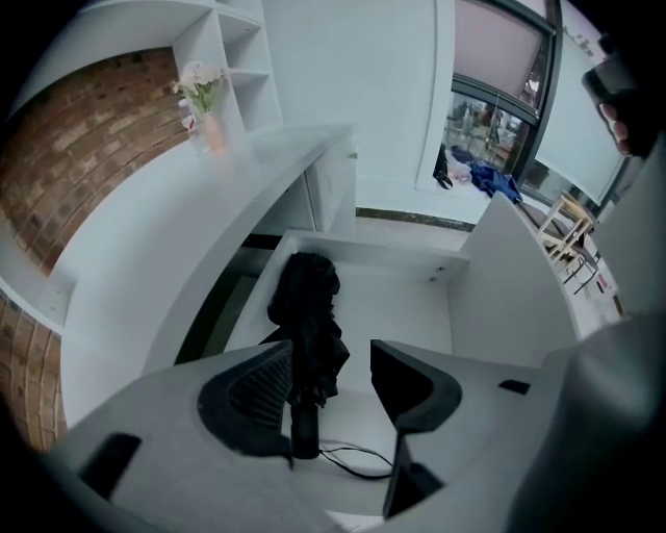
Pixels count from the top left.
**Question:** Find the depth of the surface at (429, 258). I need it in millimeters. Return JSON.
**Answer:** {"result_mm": 235}

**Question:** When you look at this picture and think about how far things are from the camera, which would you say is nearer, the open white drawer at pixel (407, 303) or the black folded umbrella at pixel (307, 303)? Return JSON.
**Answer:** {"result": "black folded umbrella"}

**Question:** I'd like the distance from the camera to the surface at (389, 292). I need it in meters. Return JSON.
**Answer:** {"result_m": 0.272}

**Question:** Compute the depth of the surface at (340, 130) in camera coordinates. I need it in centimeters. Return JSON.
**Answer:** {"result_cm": 30.4}

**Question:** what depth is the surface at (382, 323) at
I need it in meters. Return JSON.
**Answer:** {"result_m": 0.245}

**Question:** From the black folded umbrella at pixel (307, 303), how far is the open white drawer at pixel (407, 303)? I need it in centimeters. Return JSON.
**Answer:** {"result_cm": 17.9}

